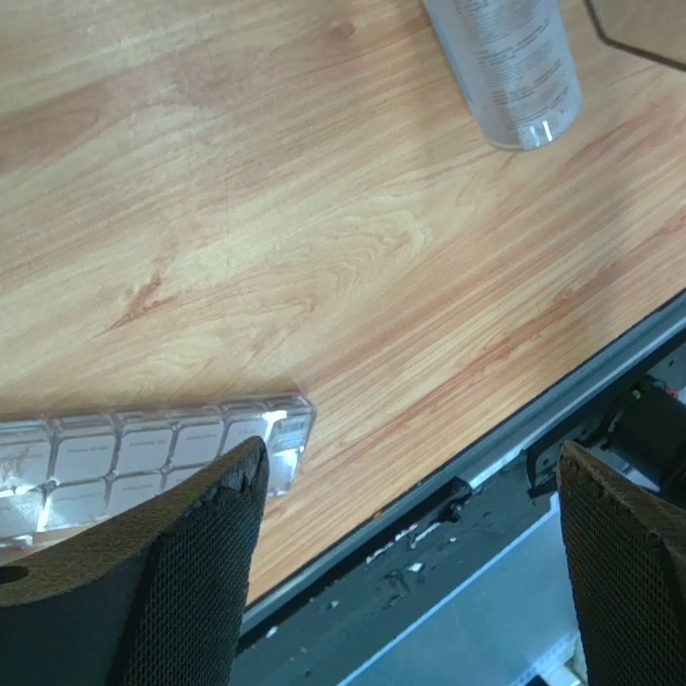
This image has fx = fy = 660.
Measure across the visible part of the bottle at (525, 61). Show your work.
Physical size ≈ 4.1 cm
Edges: (457, 79), (569, 51)
Size in the image = sqrt((569 - 457)^2 + (79 - 51)^2) = 115 px
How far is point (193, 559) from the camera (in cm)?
9.8
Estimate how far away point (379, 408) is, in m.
0.338
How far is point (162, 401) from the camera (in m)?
0.250
